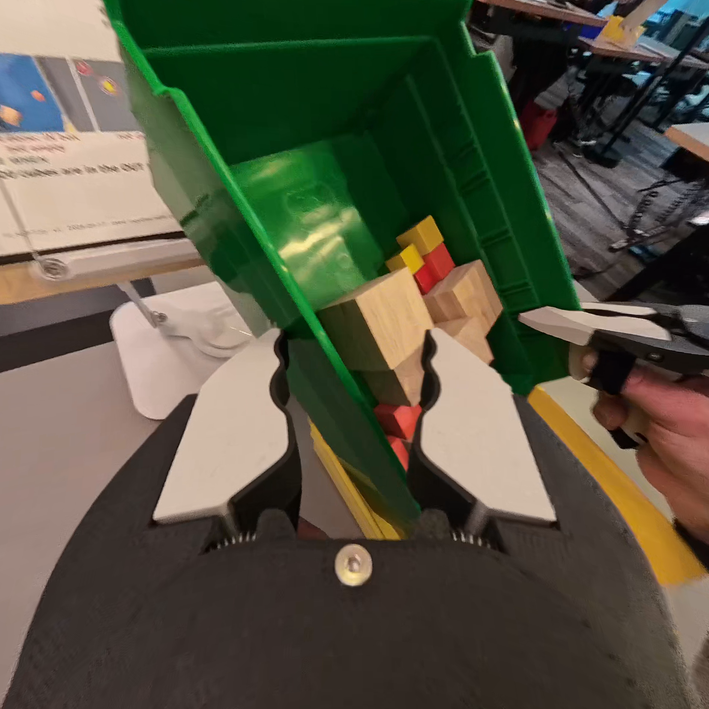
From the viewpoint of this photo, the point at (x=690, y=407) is 19.6 centimetres away.
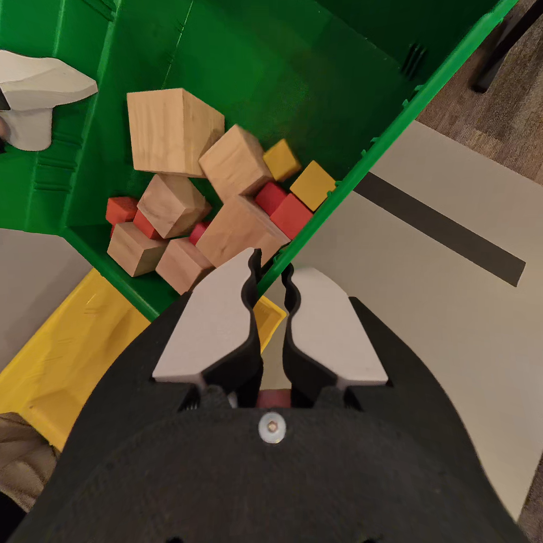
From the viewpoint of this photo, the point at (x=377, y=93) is 15.5 centimetres away.
